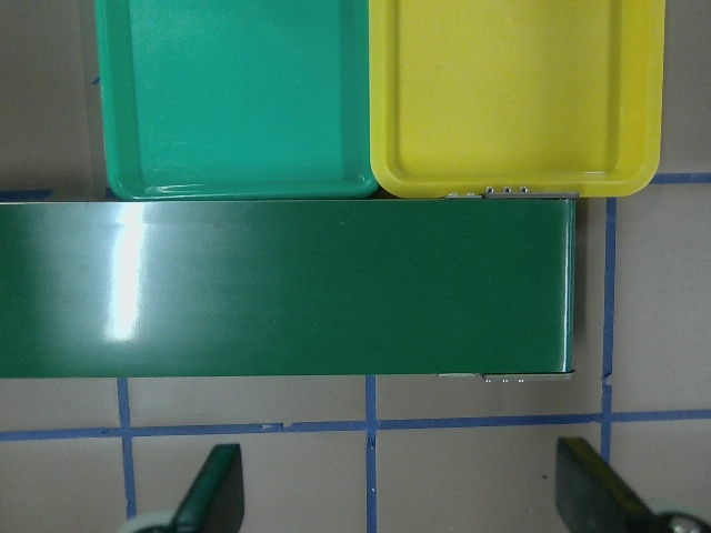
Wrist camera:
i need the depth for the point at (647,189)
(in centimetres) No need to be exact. 50 centimetres.
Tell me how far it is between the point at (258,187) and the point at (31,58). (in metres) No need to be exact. 0.24 metres.
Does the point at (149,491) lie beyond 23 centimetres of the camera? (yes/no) Yes.
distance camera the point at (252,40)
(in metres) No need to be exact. 0.48 metres.
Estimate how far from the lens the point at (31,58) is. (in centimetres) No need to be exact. 48 centimetres.
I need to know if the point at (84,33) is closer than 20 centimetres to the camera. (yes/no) No.
